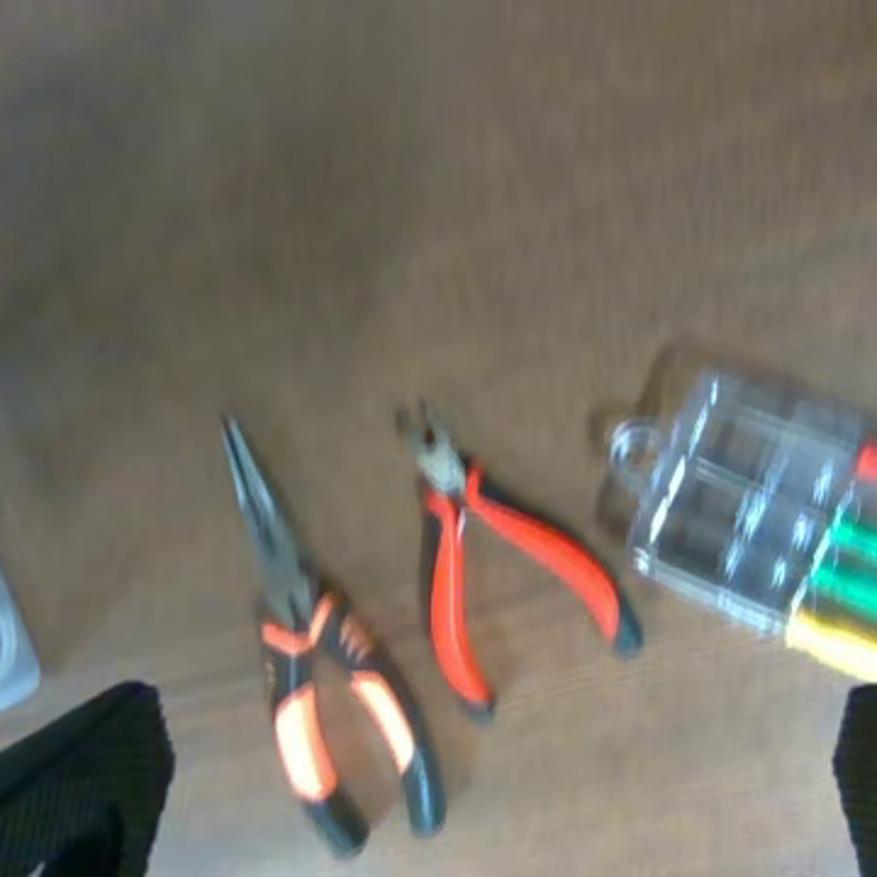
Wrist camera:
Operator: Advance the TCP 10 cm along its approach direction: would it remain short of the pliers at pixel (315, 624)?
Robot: Yep
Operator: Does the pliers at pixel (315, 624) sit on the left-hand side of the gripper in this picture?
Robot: Yep
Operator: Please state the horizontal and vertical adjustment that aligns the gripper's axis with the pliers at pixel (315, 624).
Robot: Left: 6.8 cm, down: 11.0 cm
